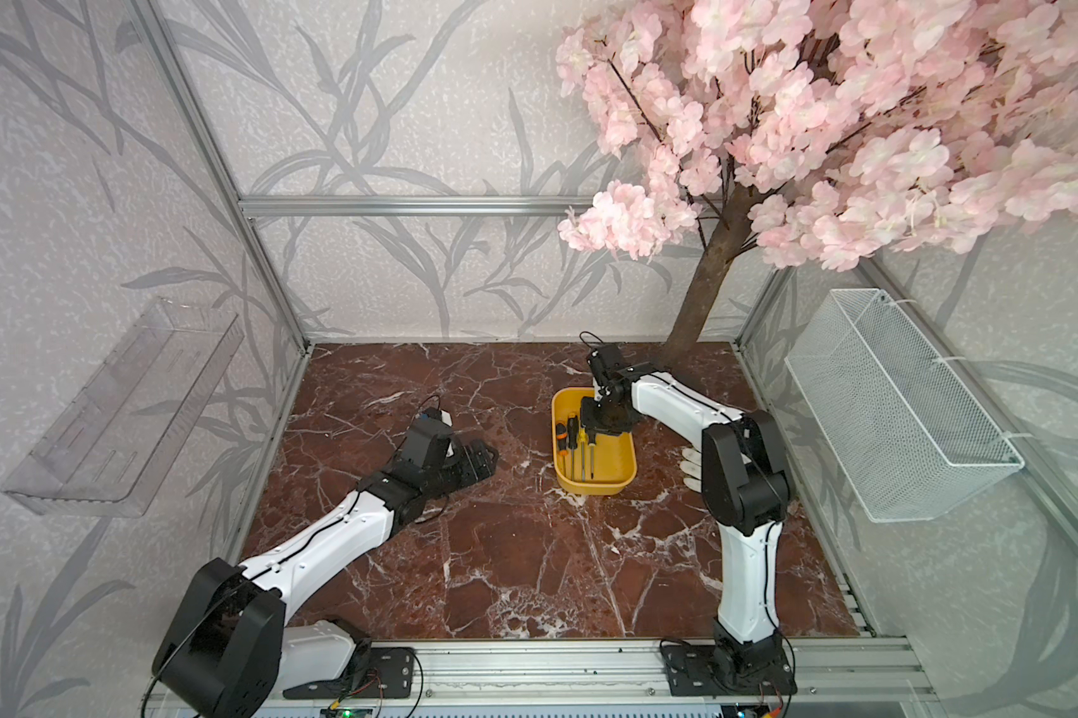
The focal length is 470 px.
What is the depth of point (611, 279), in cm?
113.7
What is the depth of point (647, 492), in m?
0.956
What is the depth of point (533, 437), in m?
1.041
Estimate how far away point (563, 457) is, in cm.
100.2
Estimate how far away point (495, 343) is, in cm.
124.0
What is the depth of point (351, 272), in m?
1.111
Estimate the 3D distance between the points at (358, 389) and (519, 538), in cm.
53.2
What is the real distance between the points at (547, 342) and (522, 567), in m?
0.591
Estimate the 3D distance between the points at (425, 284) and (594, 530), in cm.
68.5
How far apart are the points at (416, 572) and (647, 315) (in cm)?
83.6
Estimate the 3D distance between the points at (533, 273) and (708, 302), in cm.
39.8
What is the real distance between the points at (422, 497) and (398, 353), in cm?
63.1
